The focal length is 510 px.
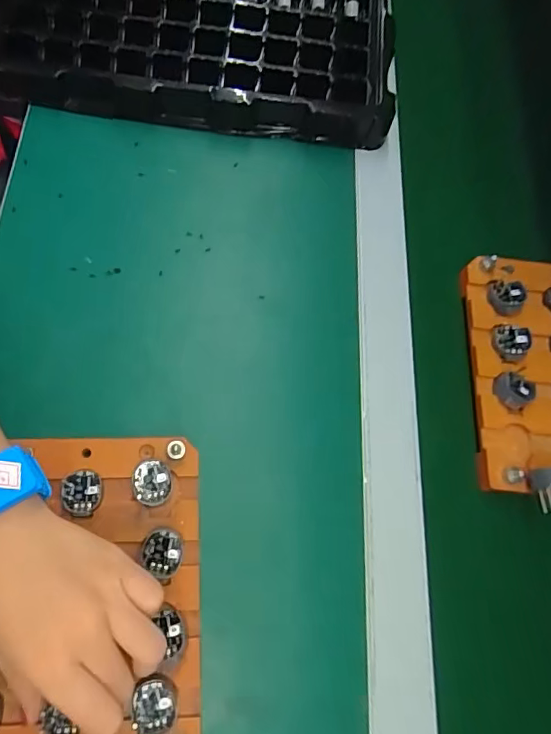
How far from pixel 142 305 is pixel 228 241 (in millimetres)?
89

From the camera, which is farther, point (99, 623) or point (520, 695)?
point (520, 695)

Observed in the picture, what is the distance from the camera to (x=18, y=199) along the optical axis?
0.40 metres

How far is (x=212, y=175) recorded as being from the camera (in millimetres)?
434

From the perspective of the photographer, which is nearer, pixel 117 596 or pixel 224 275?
pixel 117 596

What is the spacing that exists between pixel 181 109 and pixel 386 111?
0.586 feet

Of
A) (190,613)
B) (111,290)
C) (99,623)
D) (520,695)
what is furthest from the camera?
(520,695)

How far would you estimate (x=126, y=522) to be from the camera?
320mm

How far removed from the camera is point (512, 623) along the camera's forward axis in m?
0.45

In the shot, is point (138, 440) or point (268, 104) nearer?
point (138, 440)

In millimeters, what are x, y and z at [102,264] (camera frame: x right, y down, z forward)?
(-139, -83, 390)

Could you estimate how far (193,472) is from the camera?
0.34 meters

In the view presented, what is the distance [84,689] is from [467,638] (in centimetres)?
33.9

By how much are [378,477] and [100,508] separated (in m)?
0.19

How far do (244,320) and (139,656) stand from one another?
23.4 cm

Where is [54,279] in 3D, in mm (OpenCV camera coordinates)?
(-176, -70, 383)

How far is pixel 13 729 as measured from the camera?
0.908 feet

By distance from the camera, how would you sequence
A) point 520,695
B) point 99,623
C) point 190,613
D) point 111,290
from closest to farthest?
point 99,623 < point 190,613 < point 111,290 < point 520,695

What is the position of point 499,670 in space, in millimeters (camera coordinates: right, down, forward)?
(176, 243, 438)

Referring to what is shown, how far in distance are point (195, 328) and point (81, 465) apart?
0.429ft

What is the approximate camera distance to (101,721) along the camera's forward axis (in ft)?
0.77

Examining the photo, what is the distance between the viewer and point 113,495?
0.32 meters

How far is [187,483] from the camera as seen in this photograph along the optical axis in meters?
0.34
